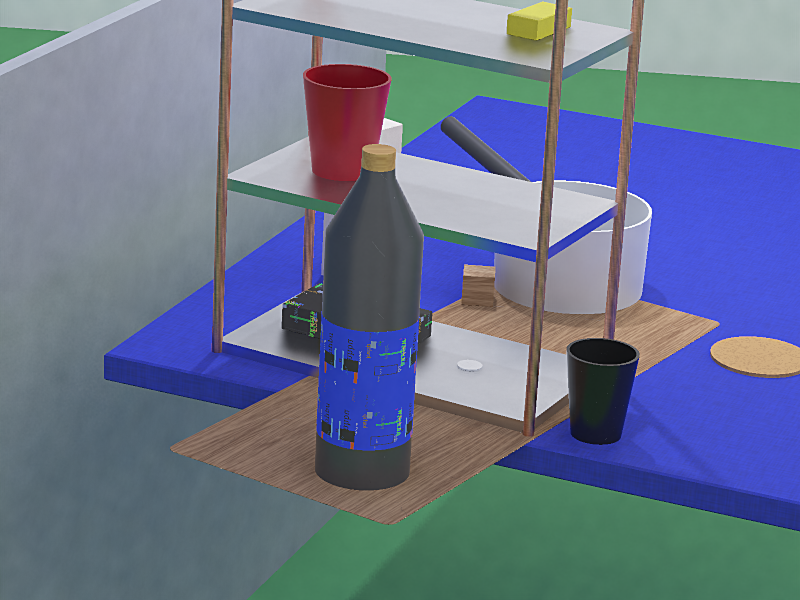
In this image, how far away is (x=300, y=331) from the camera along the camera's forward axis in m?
2.682

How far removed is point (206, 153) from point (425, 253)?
325mm

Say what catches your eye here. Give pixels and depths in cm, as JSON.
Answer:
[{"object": "bottle", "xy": [369, 332], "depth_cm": 231.4}, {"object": "cup", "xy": [599, 388], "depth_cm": 246.5}]

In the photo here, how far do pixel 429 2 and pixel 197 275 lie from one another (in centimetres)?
68.9

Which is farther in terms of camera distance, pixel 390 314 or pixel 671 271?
pixel 671 271

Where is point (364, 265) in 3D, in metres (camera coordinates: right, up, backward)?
(-0.031, 0.030, -2.292)

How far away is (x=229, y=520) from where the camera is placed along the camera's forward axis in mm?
3393

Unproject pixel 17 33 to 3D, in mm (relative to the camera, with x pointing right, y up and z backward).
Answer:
(-884, 616, -6032)

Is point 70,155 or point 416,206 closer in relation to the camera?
point 416,206

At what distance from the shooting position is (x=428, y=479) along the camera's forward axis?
7.872 feet

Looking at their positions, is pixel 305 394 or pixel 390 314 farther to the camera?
pixel 305 394

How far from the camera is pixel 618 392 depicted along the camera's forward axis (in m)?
2.471

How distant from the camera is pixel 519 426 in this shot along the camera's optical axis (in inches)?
98.79

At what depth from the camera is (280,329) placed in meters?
2.692

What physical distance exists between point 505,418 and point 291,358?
0.242 metres

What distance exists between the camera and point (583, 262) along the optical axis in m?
2.788

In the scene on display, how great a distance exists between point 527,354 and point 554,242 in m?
0.228

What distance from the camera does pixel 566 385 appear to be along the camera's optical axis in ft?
8.509
